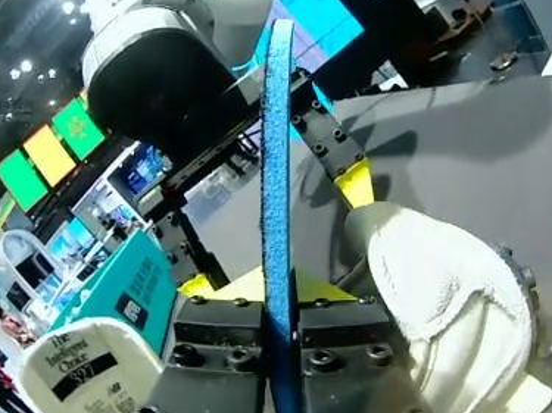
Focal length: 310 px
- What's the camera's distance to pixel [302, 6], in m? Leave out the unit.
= 1.924
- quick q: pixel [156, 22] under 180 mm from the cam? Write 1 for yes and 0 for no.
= 1
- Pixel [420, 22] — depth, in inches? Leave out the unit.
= 90.5
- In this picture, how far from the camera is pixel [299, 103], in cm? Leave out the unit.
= 15.7
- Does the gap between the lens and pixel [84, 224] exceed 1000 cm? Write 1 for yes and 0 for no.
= 0
